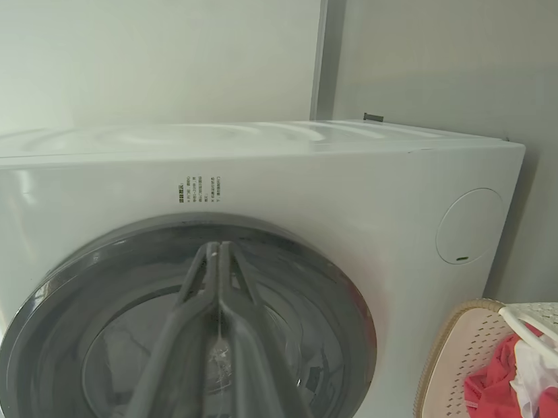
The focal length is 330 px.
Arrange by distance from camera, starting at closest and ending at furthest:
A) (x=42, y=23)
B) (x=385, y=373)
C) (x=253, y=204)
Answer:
(x=253, y=204) → (x=385, y=373) → (x=42, y=23)

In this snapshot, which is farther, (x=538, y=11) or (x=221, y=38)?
(x=221, y=38)

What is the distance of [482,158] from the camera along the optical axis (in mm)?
470

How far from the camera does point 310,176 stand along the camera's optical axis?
1.354 ft

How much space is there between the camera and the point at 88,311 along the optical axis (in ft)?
1.18

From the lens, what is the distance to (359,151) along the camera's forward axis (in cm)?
42.5

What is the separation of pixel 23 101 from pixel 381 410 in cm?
106.8

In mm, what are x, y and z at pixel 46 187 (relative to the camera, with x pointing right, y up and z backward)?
(-255, 26, -337)

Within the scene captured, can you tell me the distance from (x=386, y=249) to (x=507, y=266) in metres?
0.22

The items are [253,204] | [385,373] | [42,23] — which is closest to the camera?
[253,204]

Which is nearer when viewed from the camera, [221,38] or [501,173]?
[501,173]

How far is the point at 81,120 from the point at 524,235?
0.98m

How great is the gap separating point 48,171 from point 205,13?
71.3 cm

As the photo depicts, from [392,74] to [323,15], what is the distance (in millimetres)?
298

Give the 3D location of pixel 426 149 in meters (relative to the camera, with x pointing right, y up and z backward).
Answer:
(0.180, 0.072, -0.445)

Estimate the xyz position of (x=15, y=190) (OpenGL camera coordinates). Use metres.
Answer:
(-0.287, 0.023, -0.329)

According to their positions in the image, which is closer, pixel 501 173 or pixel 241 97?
pixel 501 173

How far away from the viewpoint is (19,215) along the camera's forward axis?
335mm

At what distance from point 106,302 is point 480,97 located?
2.092 feet

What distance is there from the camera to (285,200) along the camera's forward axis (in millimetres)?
411

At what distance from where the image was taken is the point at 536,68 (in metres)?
0.50

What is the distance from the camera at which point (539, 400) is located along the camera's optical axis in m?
0.39

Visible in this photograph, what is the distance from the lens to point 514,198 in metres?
0.53
